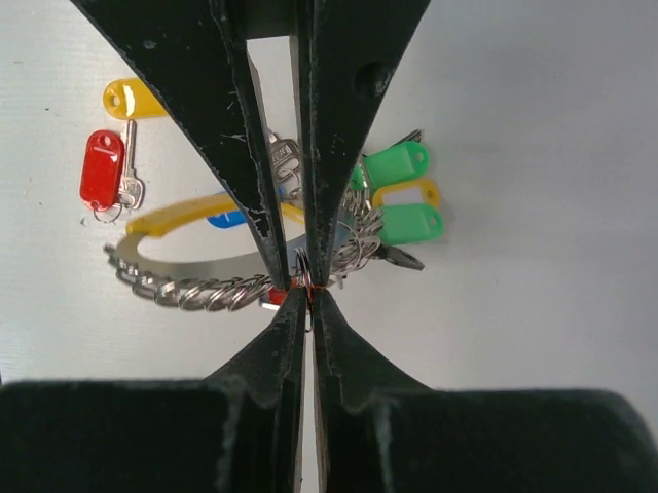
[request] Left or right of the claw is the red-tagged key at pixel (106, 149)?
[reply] Looks like left.
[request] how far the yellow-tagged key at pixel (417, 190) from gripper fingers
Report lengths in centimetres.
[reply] My estimate: 12.7 cm.
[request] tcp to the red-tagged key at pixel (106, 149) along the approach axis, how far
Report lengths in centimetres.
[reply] 12.7 cm more.
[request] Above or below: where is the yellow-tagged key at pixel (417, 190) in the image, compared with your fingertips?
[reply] In the image, the yellow-tagged key at pixel (417, 190) is above the fingertips.
